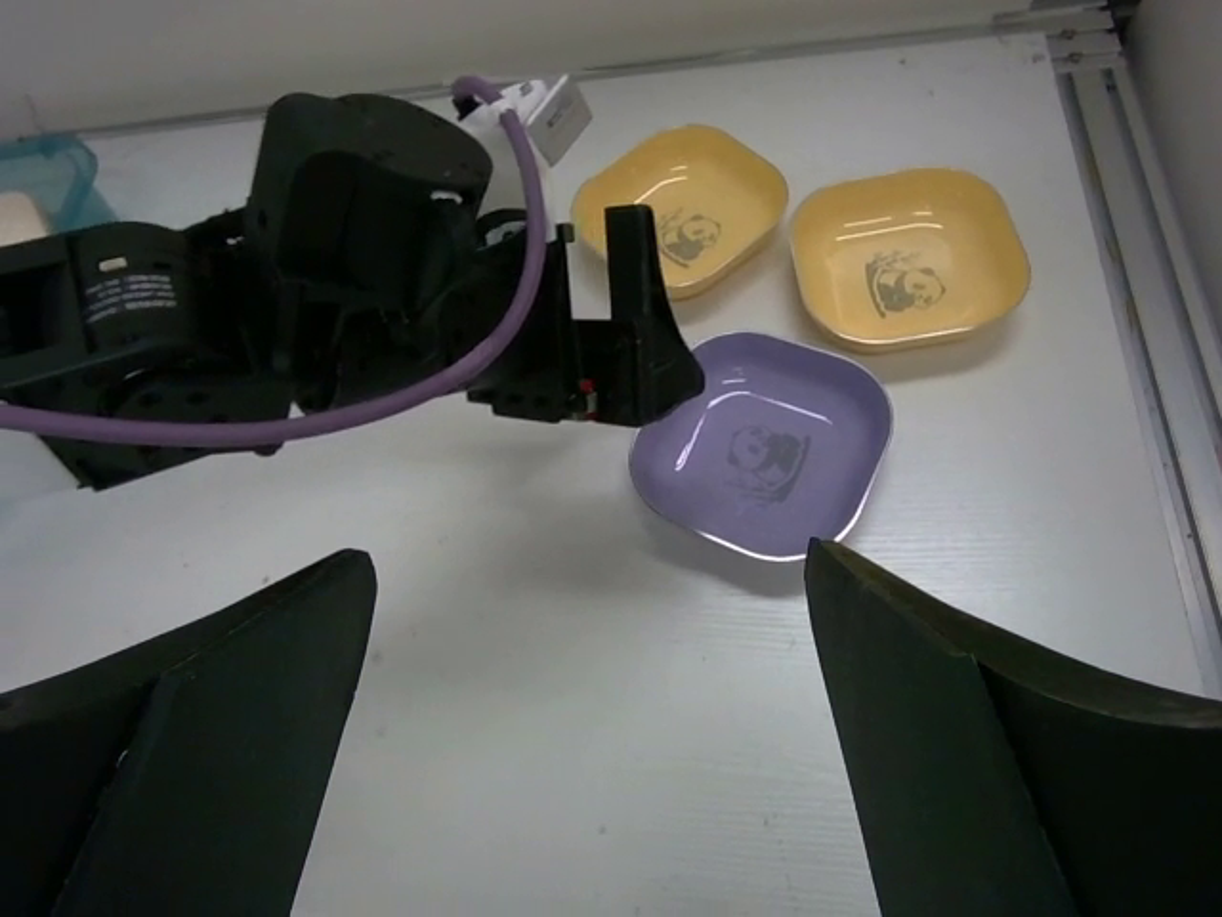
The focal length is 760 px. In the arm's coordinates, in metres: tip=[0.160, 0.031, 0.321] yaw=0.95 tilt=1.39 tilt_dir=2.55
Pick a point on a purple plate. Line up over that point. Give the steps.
Purple plate: at (760, 467)
Going straight down, the gripper lands at: (719, 770)
Error right in the image ≈ 0.040 m
Error up in the image ≈ 0.179 m
Image right, in the arm's axes = (cos(yaw), sin(yaw)) = (cos(0.95), sin(0.95)) = (0.582, 0.813)
Image up, in the arm's axes = (-sin(yaw), cos(yaw)) = (-0.813, 0.582)
Move = error right × image right + error up × image up = 0.040 × (0.582, 0.813) + 0.179 × (-0.813, 0.582) = (-0.122, 0.137) m
New position = tip + move = (0.160, 0.031) + (-0.122, 0.137) = (0.038, 0.168) m
Length of the move = √((-0.122)² + 0.137²) = 0.183 m
Lined up before moving (within 0.02 m)? 0.183 ≥ 0.02, so no
